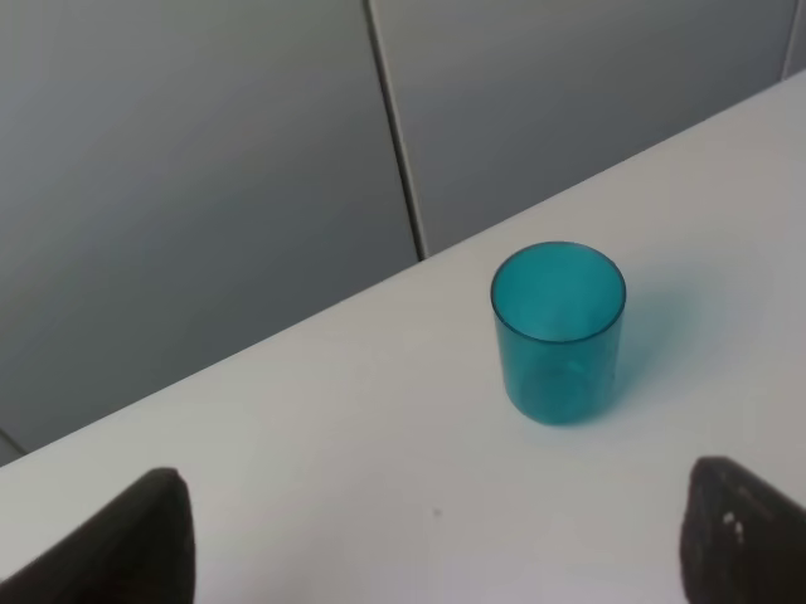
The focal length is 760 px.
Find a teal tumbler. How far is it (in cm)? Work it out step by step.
Location: (558, 292)
Endpoints: (558, 242), (558, 423)
Size in the image = 423 - 242 = 181 px
True size ~ 10.4 cm
Distance = focal length * true size / size in the image = 760 * 10.4 / 181 = 43.7 cm
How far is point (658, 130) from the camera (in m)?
0.766
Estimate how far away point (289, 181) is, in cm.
62.2
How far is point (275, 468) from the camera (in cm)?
46.0
